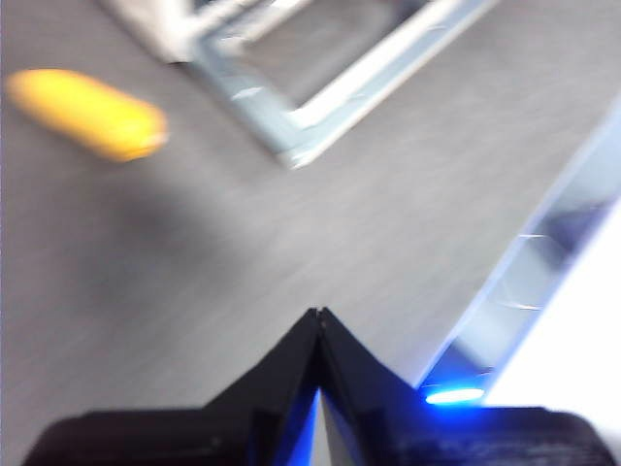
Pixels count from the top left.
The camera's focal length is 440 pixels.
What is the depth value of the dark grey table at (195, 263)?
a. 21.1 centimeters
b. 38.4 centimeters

b.

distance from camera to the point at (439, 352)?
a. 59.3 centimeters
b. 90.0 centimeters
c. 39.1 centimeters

c.

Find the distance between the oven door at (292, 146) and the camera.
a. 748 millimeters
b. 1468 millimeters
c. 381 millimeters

c.

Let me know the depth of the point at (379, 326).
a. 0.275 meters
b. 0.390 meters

b.

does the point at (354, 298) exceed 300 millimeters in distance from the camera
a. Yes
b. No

a.

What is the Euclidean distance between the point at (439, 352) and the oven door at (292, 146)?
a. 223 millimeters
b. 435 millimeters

a.

